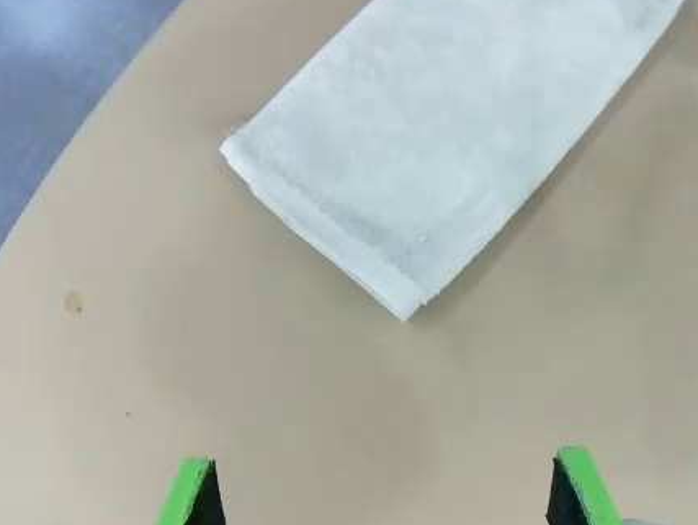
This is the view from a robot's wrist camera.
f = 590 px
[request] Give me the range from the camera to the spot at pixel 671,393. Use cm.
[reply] 36.6
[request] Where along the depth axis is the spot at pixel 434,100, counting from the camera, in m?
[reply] 0.424
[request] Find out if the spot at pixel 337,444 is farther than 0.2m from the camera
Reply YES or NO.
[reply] YES.
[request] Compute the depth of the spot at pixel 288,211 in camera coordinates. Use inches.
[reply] 16.9
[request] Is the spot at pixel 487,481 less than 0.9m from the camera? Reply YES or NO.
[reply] YES.
